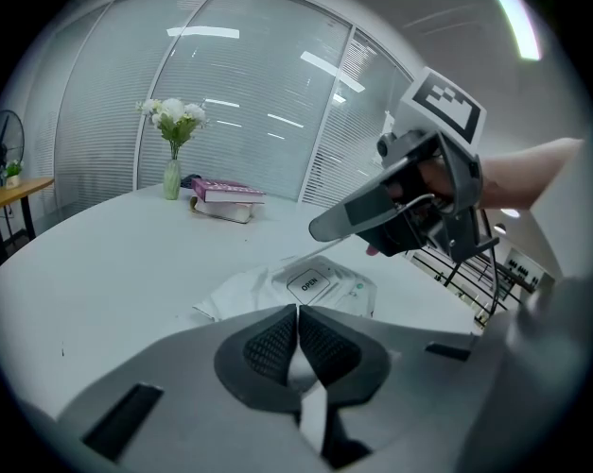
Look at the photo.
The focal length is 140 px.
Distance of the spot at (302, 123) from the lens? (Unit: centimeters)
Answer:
76.0
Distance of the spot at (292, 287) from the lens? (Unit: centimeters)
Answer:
12.9
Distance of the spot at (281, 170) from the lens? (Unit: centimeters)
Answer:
85.8
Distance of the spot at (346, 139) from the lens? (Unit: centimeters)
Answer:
88.8
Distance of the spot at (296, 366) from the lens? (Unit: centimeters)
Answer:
9.6
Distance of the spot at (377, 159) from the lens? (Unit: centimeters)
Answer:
104.1
